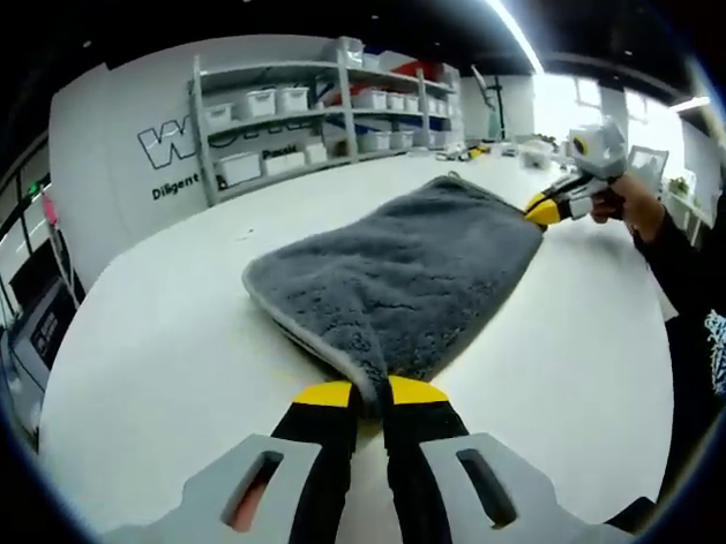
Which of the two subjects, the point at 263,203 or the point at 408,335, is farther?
the point at 263,203

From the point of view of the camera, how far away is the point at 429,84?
297.6 cm

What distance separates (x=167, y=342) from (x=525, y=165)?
50.90 inches

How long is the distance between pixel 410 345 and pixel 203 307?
0.688ft

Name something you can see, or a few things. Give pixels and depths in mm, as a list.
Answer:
- white worktop (165, 353): 156 mm

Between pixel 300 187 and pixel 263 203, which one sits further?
pixel 300 187

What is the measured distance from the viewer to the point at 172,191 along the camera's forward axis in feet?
5.88

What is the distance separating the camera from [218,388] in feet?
0.42

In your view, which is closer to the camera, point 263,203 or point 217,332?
point 217,332

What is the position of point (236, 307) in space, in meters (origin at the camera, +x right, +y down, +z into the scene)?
(-0.120, 0.033, 0.208)

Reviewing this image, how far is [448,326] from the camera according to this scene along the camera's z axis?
0.14 m

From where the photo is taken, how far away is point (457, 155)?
1.00 m

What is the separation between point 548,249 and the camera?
22.6 cm

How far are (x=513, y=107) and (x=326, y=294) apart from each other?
636.3cm

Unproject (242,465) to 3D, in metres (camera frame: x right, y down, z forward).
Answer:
(-0.036, 0.057, 0.049)

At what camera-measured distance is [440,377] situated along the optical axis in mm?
125

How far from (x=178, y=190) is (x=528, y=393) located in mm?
2750

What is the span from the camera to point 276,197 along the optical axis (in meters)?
0.66
